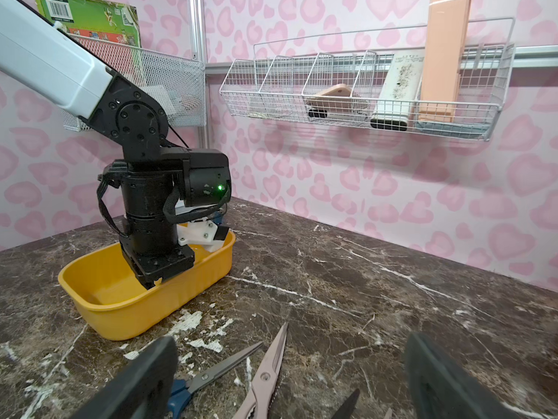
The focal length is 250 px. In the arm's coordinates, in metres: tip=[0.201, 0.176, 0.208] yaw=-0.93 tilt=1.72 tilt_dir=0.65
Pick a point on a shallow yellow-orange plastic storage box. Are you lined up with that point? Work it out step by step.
Shallow yellow-orange plastic storage box: at (117, 321)
Spot straight below the gripper: below the image
Gap right in the image ≈ -0.212 m
Gap up in the image ≈ 0.178 m
Image right, in the arm's axes = (cos(yaw), sin(yaw)) = (cos(-0.93), sin(-0.93)) = (0.598, -0.802)
Image up, in the arm's axes = (-sin(yaw), cos(yaw)) = (0.802, 0.598)
Move = gap right × image right + gap up × image up = -0.212 × (0.598, -0.802) + 0.178 × (0.802, 0.598) = (0.016, 0.276) m
New position = tip + move = (0.201, 0.176) + (0.016, 0.276) = (0.217, 0.452) m
Distance to move = √(0.016² + 0.276²) = 0.276 m
Lined up (within 0.02 m)? 0.276 ≥ 0.02, so no
